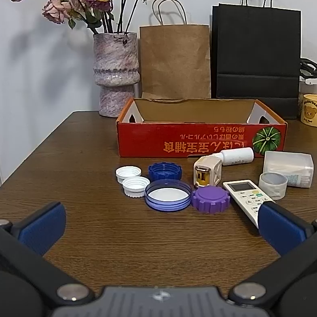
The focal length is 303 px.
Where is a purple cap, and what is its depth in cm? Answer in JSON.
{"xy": [211, 199], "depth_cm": 40.3}
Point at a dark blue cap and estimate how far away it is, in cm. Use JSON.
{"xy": [164, 171], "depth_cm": 50.2}
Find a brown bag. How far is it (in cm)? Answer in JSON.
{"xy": [174, 62], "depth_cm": 86.7}
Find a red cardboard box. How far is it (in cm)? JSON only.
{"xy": [200, 139], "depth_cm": 56.8}
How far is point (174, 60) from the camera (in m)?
0.866
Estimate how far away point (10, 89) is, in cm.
95.6
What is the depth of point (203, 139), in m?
0.568
